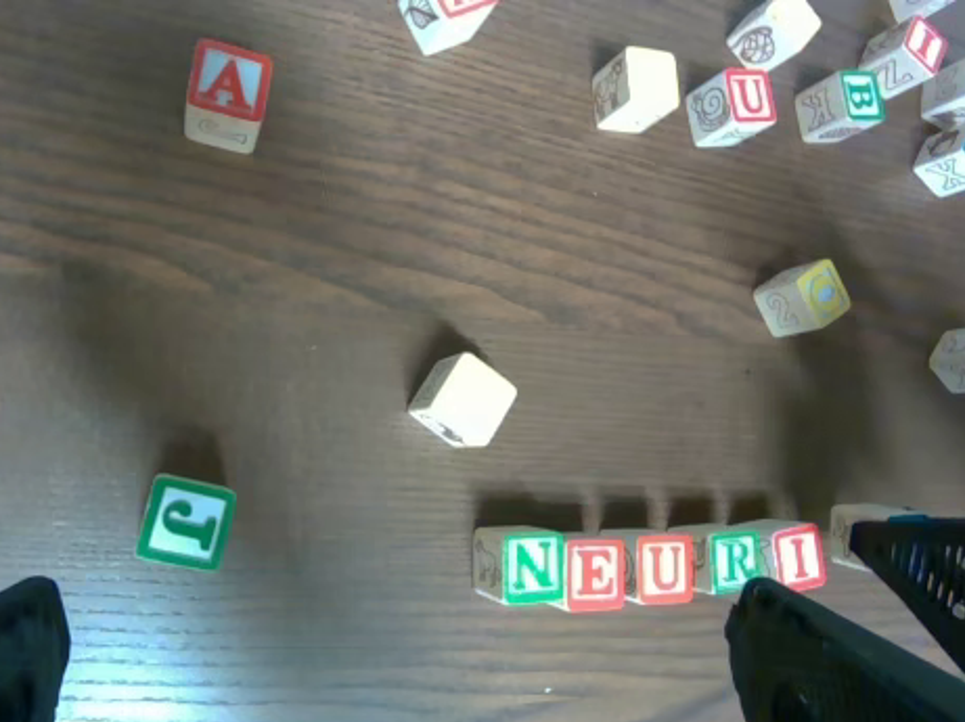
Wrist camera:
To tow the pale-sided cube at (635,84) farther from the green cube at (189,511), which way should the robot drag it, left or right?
right
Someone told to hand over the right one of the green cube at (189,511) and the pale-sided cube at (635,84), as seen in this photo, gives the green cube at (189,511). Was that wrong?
yes
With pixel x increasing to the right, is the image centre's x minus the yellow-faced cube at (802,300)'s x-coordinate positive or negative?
negative
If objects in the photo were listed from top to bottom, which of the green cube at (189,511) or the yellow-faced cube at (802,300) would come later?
the green cube
